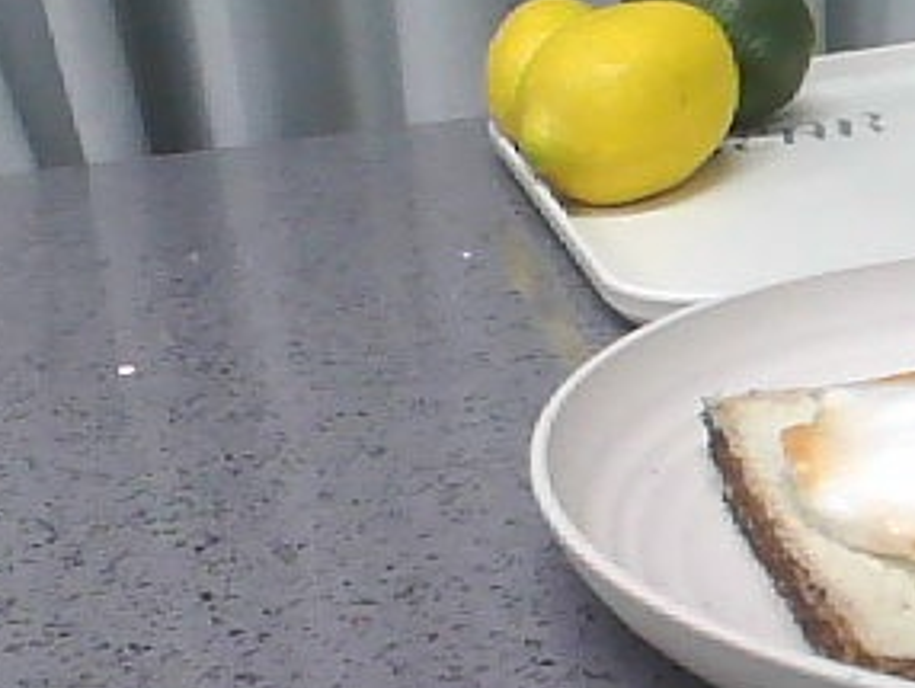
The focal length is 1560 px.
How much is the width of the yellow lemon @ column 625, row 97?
7.3 centimetres
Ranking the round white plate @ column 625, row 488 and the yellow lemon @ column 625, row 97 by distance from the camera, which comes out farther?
the yellow lemon
